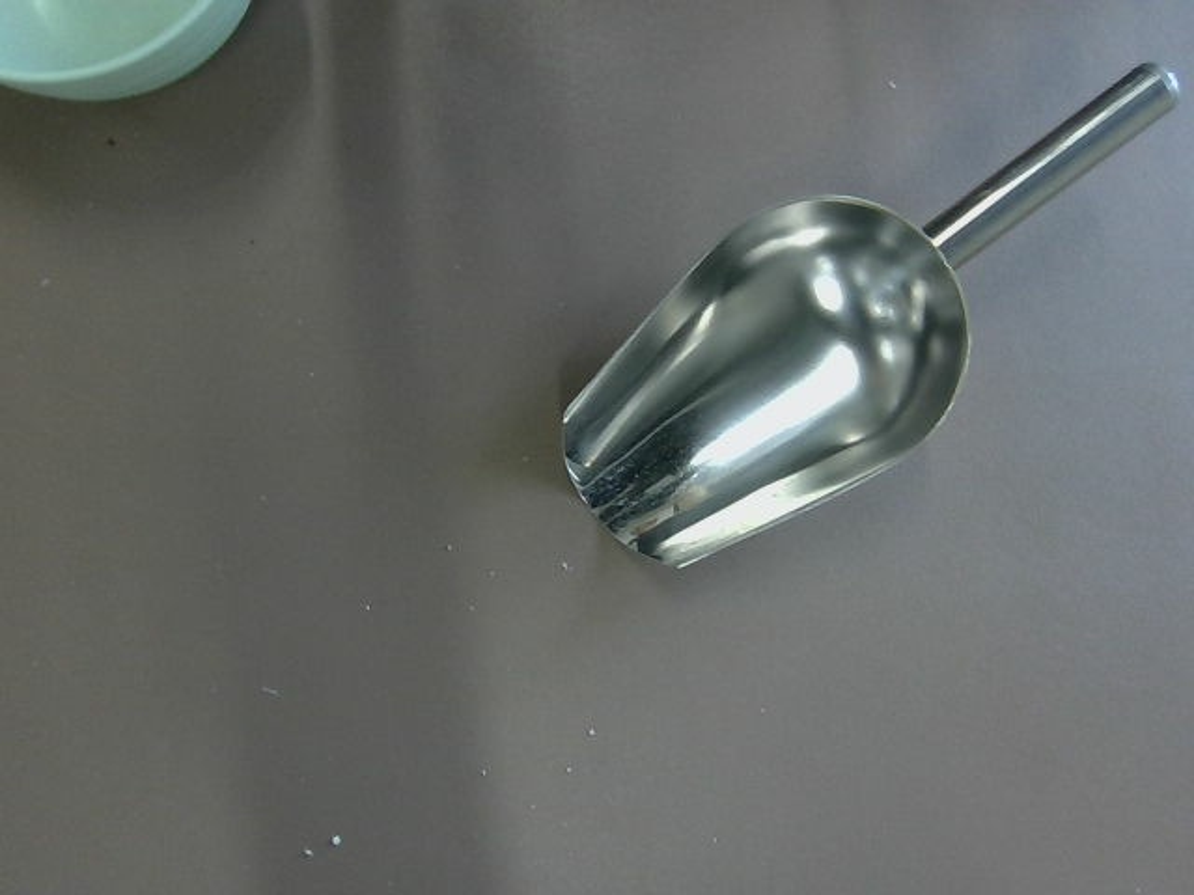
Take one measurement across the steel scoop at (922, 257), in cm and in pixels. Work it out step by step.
True span ≈ 23.9 cm
Opposite edges: (600, 519), (1158, 67)
Apparent span = √((1158 - 600)² + (519 - 67)²) = 718 px
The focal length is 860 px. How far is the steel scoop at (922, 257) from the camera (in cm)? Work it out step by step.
Distance = focal length × true span / apparent span = 860 × 23.9 / 718 = 28.6 cm
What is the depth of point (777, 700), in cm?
32.5
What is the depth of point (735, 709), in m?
0.33
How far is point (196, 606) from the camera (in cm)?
32.0
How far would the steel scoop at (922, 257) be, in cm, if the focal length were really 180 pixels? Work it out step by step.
Distance = focal length × true span / apparent span = 180 × 23.9 / 718 = 6.0 cm
